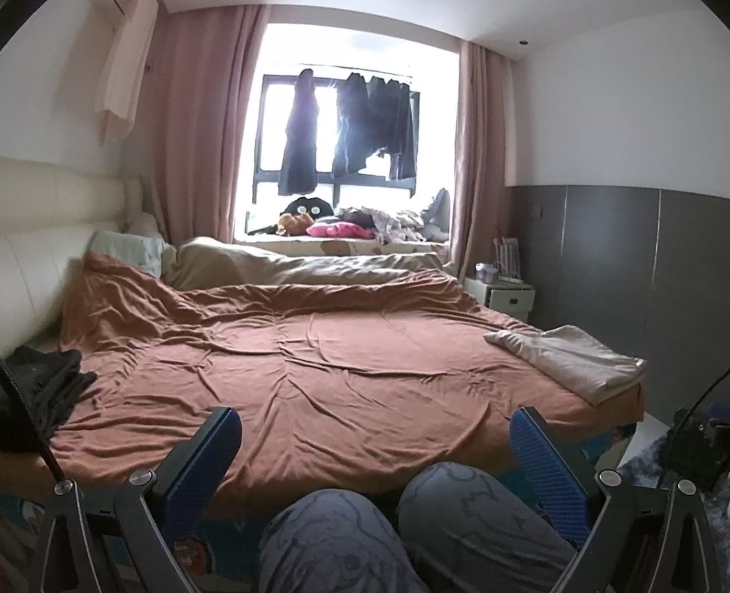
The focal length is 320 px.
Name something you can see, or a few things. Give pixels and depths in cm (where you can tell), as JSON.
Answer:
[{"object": "window", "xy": [350, 134]}, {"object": "wrinkled brown cover", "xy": [318, 369], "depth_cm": 73.7}, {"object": "crumpled black garment", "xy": [49, 384]}, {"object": "folded beige cloth", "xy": [575, 362], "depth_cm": 68.0}]

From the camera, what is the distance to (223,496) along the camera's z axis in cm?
34.1

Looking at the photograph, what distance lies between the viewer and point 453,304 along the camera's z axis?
128.2cm

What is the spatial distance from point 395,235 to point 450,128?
102.7 centimetres

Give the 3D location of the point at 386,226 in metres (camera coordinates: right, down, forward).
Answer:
(0.154, -0.499, 2.263)

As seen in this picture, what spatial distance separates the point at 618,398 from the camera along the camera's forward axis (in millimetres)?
592

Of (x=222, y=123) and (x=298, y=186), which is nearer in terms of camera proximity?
(x=222, y=123)

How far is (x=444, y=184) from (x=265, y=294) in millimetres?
1900

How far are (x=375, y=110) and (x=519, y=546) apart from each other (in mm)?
2647

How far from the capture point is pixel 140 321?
865 mm

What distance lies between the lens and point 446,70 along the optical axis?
2186mm

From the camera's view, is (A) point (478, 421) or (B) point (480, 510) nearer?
(B) point (480, 510)

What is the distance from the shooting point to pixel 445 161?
7.997 ft

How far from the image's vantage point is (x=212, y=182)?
170.2 centimetres

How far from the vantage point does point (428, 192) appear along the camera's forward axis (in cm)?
273.4

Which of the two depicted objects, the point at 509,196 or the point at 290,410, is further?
the point at 509,196

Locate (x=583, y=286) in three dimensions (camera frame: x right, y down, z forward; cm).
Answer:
(132.3, -7.6, 164.5)

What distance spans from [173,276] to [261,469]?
117.8cm
